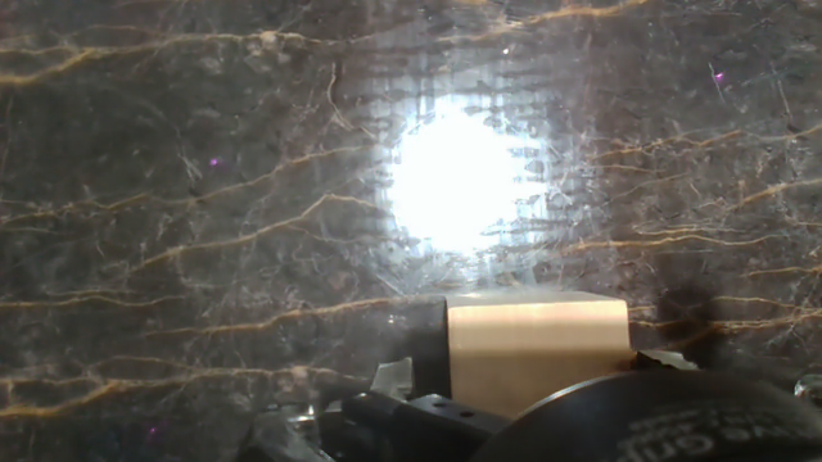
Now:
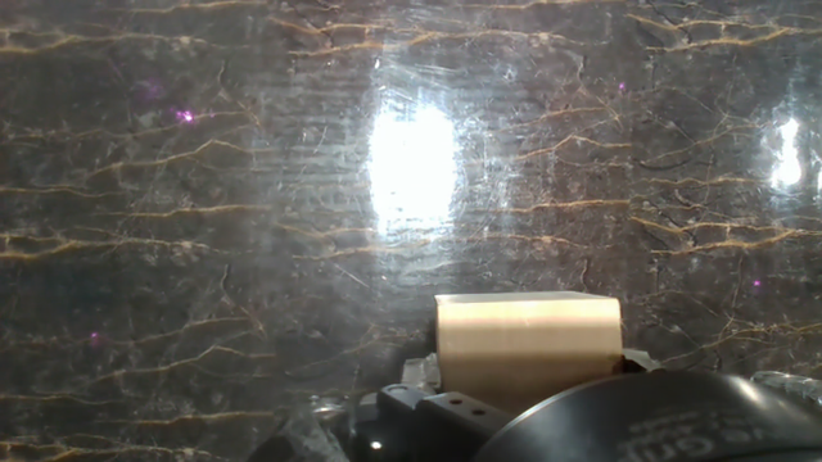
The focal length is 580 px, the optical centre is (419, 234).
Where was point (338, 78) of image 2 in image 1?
[524, 73]
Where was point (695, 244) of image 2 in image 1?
out of view
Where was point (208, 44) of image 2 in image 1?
[307, 39]
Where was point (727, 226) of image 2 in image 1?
out of view
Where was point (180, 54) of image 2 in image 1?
[263, 60]
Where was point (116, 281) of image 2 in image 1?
[188, 443]
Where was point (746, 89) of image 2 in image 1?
out of view
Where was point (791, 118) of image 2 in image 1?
out of view
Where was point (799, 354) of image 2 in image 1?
out of view
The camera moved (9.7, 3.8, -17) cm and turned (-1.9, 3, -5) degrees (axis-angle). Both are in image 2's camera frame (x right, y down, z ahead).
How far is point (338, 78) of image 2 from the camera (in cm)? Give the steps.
In image 1: (524, 73)
Lens distortion: small
With the camera's turn undone = (524, 73) rotated by (1.9, -3, 5) degrees = (508, 62)
Parallax in x = 508 - 338 = 170 px
Pixels from centre = 508 - 419 = 89 px
Depth = (focal length * move right - pixels from centre * move ahead) / parallax = (580 * 9.7 - 89 * (-17)) / 170 = (5626 - (-1513)) / 170 = 7139 / 170 = 42.0 cm
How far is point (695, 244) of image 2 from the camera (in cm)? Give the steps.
In image 1: out of view, so can't triangulate
Depth ≈ 42.2 cm
